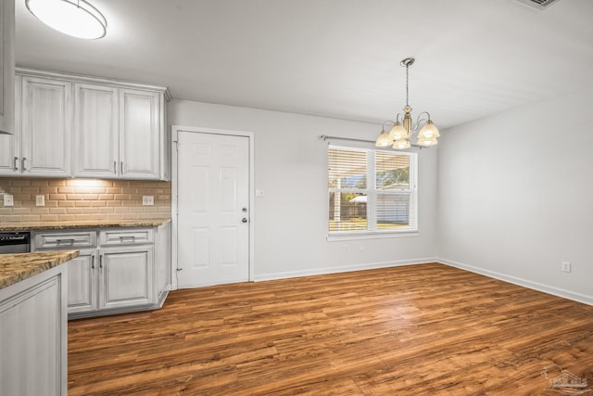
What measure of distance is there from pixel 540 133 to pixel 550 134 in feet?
0.39

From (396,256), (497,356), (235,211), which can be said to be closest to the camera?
(497,356)

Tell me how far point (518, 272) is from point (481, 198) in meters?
1.19

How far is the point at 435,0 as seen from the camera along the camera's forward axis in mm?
1736

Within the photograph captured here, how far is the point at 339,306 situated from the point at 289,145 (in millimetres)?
2390

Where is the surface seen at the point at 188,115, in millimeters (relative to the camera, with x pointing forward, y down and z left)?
(3512, -1131, 1481)

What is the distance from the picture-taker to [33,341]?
3.30ft

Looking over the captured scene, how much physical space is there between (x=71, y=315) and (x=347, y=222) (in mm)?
3692

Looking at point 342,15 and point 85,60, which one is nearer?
point 342,15

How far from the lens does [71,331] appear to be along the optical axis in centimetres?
232

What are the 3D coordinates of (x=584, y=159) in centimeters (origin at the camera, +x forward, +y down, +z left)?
(305, -45, -343)

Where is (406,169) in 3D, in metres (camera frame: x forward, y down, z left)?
(4.81, -0.54, -2.06)

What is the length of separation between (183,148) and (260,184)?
45.2 inches

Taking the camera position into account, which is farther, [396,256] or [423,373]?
[396,256]

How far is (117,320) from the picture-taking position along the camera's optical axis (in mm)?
2541

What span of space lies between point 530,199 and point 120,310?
17.3 feet

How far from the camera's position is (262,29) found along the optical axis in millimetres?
2061

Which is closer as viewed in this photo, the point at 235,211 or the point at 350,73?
the point at 350,73

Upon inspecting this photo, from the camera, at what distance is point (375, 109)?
12.6ft

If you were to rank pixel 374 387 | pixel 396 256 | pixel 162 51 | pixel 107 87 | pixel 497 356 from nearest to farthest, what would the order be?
1. pixel 374 387
2. pixel 497 356
3. pixel 162 51
4. pixel 107 87
5. pixel 396 256

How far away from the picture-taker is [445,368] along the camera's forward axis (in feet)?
5.98

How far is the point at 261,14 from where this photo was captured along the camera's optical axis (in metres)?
1.90

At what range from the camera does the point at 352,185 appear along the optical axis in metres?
4.43
